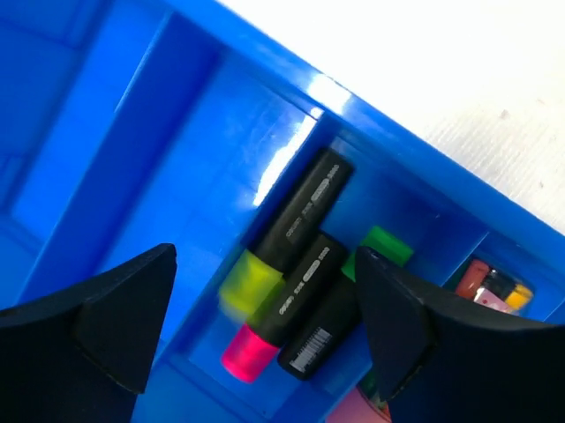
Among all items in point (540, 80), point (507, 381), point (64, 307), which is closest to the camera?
point (507, 381)

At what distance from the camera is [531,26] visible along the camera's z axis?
0.587ft

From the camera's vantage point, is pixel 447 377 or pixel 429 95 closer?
pixel 447 377

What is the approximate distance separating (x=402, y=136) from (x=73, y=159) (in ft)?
0.712

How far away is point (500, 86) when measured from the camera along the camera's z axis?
18.5cm

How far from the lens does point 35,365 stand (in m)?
0.065

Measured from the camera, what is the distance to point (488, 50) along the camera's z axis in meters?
0.184

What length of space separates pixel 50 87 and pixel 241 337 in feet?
0.660

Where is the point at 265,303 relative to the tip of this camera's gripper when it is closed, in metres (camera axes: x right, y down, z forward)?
(-0.001, 0.036, 0.057)

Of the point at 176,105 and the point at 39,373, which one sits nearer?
the point at 39,373

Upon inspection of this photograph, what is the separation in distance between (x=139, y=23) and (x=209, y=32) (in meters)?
0.117

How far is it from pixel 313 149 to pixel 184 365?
165mm

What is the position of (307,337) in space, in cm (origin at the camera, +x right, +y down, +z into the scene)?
(1.9, 7.4, 20.6)

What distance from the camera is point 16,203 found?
0.248 m

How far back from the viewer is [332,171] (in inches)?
7.51

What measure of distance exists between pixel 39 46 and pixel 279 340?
0.223 meters

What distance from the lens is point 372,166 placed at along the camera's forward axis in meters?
0.199

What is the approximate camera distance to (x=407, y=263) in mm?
192

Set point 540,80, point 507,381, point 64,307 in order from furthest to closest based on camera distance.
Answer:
1. point 540,80
2. point 64,307
3. point 507,381

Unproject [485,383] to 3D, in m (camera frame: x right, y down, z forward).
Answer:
(0.036, 0.029, 0.058)

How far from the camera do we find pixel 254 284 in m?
0.200

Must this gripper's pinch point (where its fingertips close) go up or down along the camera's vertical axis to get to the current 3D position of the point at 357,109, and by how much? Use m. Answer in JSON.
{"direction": "up", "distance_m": 0.053}

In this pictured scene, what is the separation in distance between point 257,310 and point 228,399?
72 millimetres

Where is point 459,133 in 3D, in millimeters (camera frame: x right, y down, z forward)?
(103, -46, 192)

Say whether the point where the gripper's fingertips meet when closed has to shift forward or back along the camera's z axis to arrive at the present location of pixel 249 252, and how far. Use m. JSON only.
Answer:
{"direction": "forward", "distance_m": 0.051}

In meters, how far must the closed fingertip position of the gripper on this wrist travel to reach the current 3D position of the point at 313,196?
0.057
